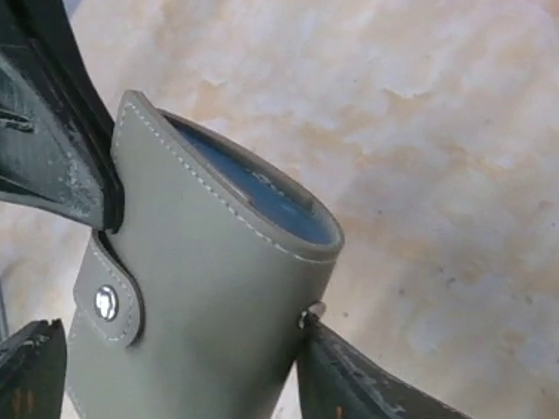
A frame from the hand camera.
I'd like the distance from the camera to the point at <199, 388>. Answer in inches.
5.7 in.
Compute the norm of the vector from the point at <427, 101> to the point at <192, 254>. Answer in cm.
16.2 cm.
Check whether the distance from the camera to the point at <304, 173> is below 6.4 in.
Nope.
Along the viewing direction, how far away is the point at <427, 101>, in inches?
10.8 in.
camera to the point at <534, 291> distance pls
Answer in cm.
21.3 cm.
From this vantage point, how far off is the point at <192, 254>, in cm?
14.3 cm.
